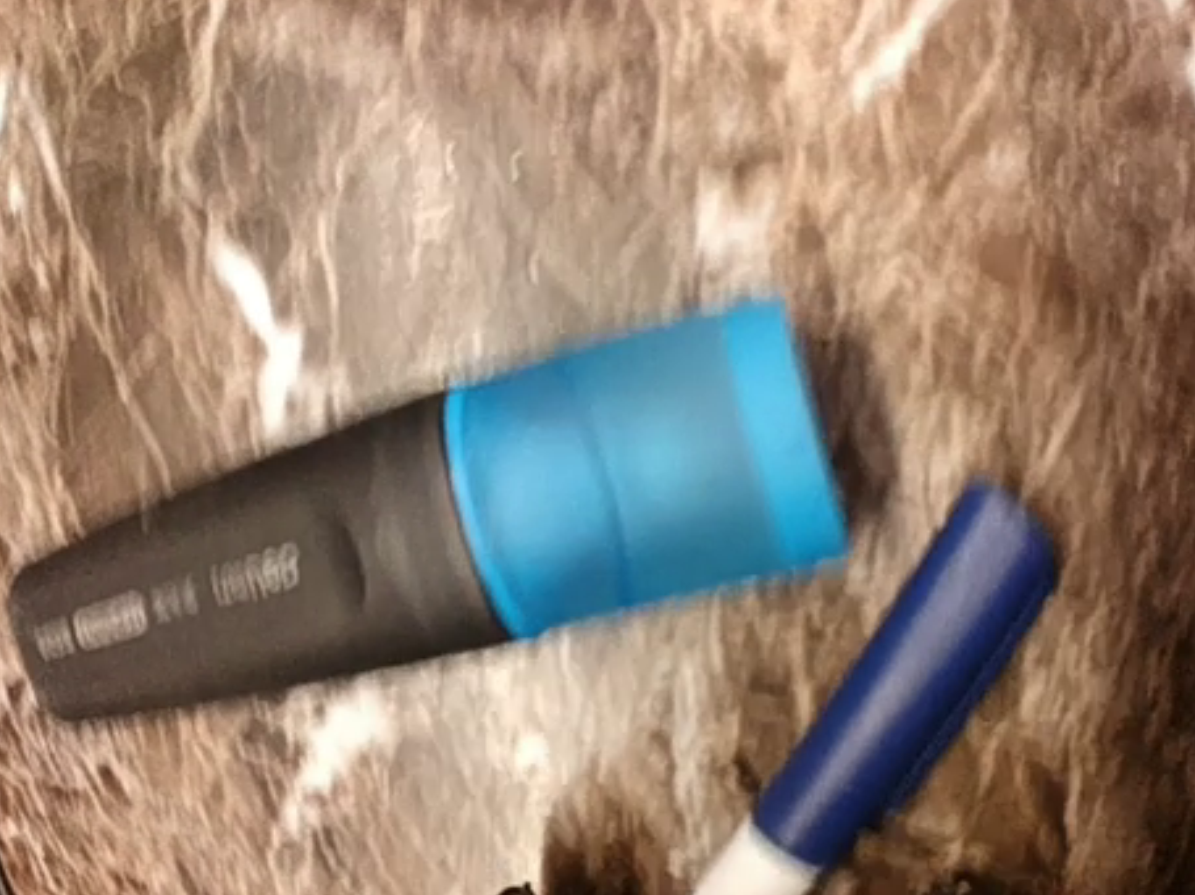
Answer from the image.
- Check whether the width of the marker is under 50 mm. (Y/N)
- Y.
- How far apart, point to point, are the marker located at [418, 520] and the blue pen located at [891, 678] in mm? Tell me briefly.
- Around 47 mm.
